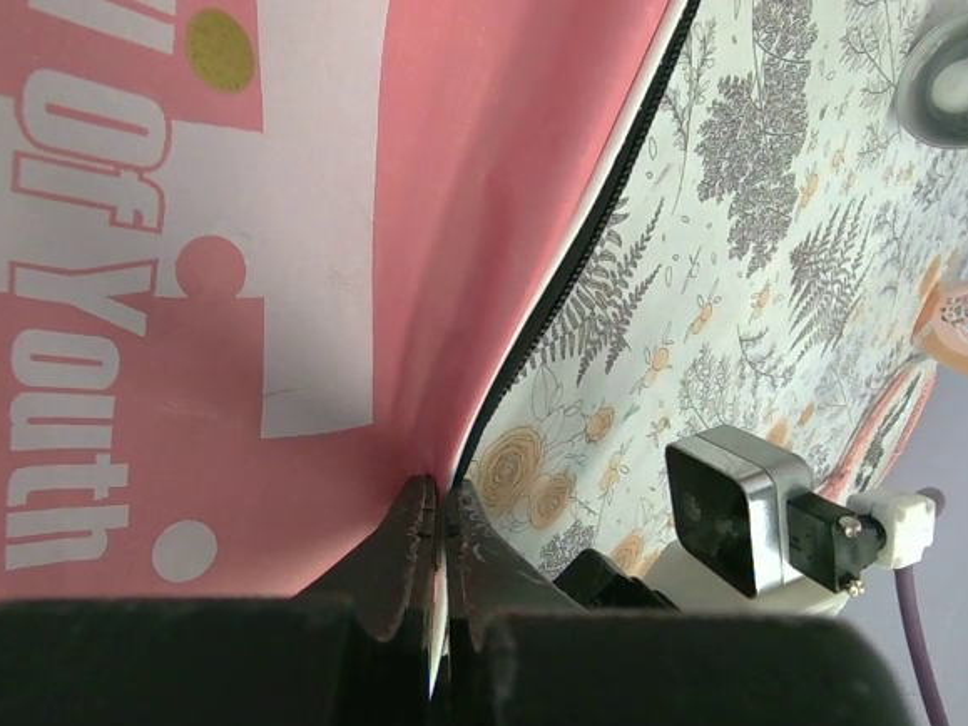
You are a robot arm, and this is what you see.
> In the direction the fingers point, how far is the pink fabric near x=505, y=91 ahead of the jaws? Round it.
Approximately 3 inches.
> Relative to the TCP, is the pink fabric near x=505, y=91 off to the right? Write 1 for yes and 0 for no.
1
